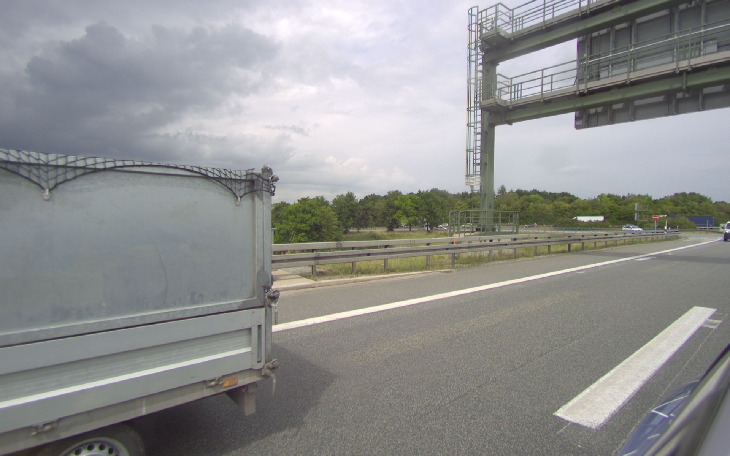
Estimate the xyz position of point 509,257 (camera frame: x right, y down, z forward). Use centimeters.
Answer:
(639, 138, 1616)

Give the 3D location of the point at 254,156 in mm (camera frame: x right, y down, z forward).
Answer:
(-648, -396, 2305)

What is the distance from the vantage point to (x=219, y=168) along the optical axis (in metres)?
2.18

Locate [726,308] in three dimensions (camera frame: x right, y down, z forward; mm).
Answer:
(6287, 1401, 6483)

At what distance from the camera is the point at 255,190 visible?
2382 mm

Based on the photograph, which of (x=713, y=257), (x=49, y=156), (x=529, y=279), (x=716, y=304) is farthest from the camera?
(x=713, y=257)

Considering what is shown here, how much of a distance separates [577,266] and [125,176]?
1356 centimetres

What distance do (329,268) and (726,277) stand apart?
10680 mm

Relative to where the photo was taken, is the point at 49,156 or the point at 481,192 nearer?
the point at 49,156

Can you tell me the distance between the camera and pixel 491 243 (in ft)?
48.3

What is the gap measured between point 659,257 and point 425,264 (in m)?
10.7

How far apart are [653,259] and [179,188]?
59.1ft

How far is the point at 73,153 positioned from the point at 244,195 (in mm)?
849

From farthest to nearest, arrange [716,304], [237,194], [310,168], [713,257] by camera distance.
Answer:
[713,257] → [716,304] → [310,168] → [237,194]

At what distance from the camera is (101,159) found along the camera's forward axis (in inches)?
70.7

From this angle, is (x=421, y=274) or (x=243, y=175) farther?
(x=421, y=274)

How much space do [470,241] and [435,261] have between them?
143 inches

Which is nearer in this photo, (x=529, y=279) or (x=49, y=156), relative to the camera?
(x=49, y=156)

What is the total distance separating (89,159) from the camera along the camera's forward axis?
5.77 feet

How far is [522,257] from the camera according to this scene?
16.0 m

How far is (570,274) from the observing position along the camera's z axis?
1080 cm

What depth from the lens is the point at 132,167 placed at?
6.22 ft

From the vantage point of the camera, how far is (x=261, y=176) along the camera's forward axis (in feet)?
7.68
